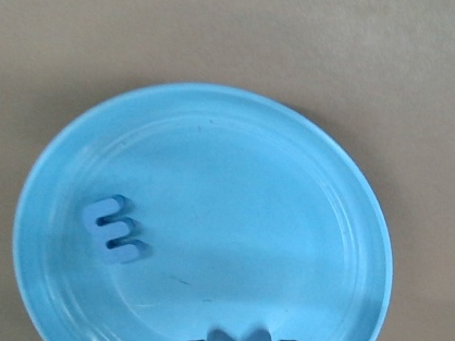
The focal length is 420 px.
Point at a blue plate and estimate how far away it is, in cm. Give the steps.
Pixel: (248, 231)
Edges: (20, 201), (386, 305)
Span in the image = sqrt((386 - 20)^2 + (305 - 201)^2) = 380 px
Actual span: about 19.2 cm
Distance = focal length * actual span / span in the image = 420 * 19.2 / 380 = 21.2 cm
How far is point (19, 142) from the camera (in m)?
0.224
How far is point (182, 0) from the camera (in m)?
0.199
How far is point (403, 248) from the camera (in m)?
0.231
